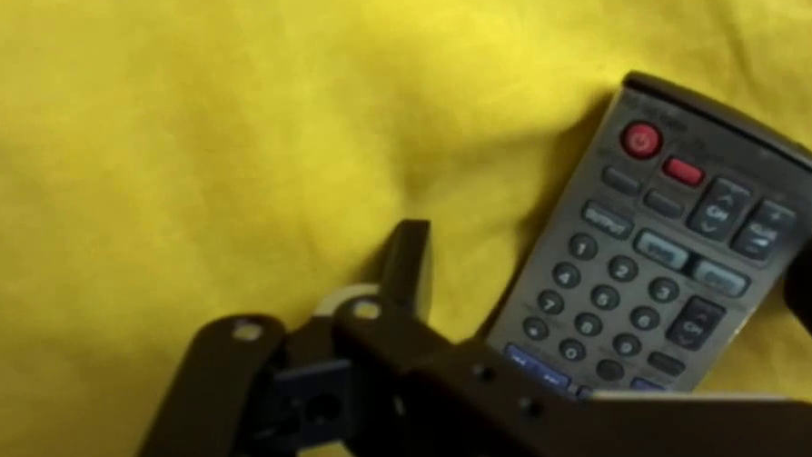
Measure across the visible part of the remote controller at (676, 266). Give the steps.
True size ~ 5.1 cm
Endpoints: (558, 201), (755, 309)
Size in pixels = sqrt((755 - 558)**2 + (309 - 201)**2) = 225 px
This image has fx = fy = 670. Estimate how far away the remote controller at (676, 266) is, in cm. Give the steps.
Distance from the camera = focal length * true size / size in pixels = 670 * 5.1 / 225 = 15.2 cm
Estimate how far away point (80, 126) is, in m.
0.109
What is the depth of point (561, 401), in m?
0.086
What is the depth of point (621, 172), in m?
0.143
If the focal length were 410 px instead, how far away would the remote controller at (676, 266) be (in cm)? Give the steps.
Distance from the camera = focal length * true size / size in pixels = 410 * 5.1 / 225 = 9.3 cm
